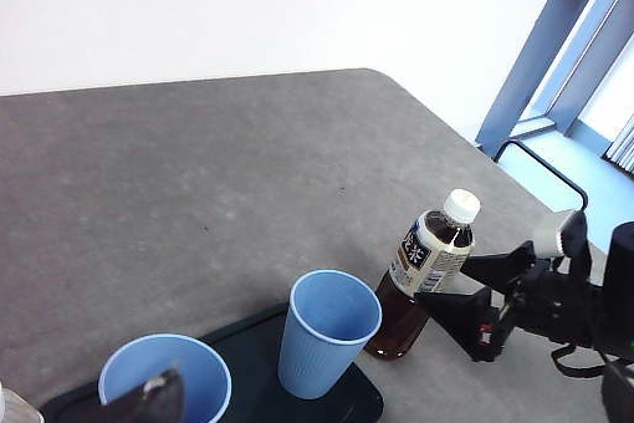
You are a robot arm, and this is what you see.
**In the photo, does the cap at (461, 205) appear to the left of the hand? Answer yes or no.**
no

**How far is the fingertip position from the bottle at (433, 251), in centimeters? No need to be exact. Just the number.**
42

**fingers to the blue cup at (333, 315) how far
Report lengths in centimeters. No need to be exact. Just the number.**
44

**How much further along its pointing direction must the tool tip go to reach the level of the cap at (461, 205), in centimeters? No need to be exact. Just the number.**
40

